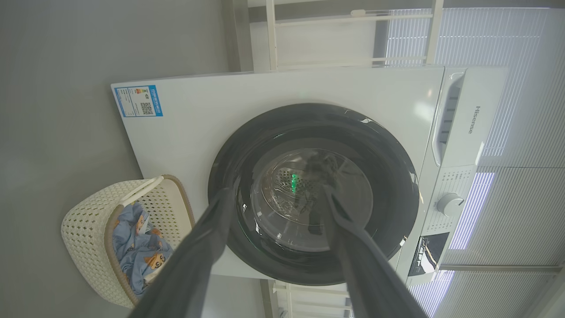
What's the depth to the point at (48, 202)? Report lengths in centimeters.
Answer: Approximately 36 cm
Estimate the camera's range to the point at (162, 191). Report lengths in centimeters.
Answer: Approximately 54 cm
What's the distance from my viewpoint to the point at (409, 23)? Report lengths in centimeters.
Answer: Approximately 93 cm
